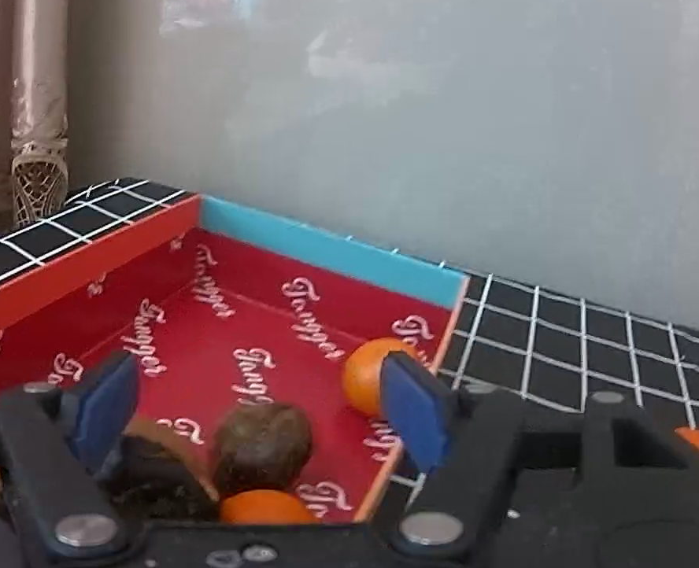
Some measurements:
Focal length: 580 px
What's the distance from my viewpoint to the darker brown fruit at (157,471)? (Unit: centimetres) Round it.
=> 15 cm.
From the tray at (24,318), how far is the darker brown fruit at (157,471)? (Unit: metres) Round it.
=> 0.13 m.
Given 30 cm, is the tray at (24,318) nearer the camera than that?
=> Yes.
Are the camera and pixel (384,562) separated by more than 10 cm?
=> No.
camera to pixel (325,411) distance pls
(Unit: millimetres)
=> 280 mm.
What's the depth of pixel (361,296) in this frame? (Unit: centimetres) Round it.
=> 33 cm.
